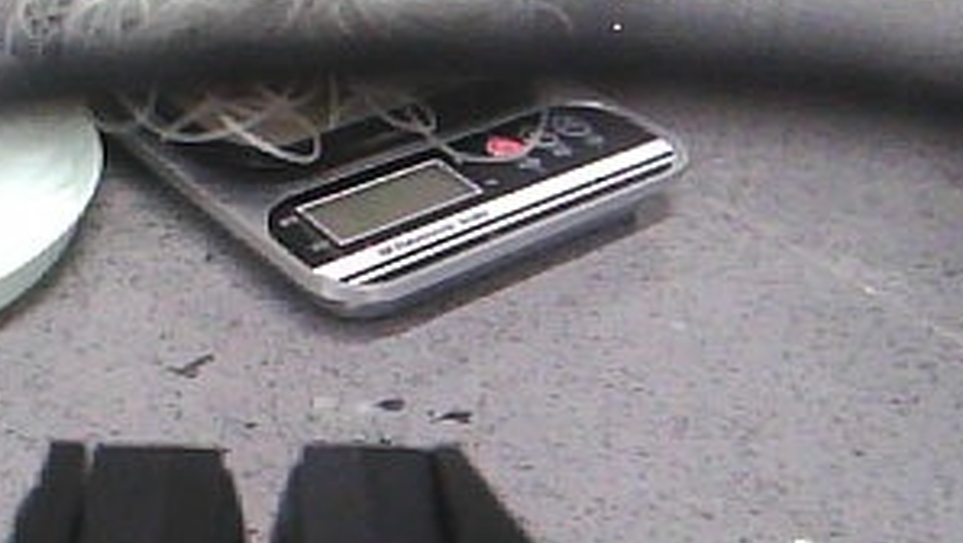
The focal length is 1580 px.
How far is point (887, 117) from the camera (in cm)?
56.9
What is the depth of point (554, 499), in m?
0.39
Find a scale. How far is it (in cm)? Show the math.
Pixel: (402, 214)
Opposite edges: (220, 227), (681, 169)
Apparent size = √((681 - 220)² + (227 - 169)²) = 465 px
Actual size ≈ 14.6 cm
Distance from the camera = focal length · actual size / apparent size = 1580 · 14.6 / 465 = 49.6 cm
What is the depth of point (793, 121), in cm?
56.4
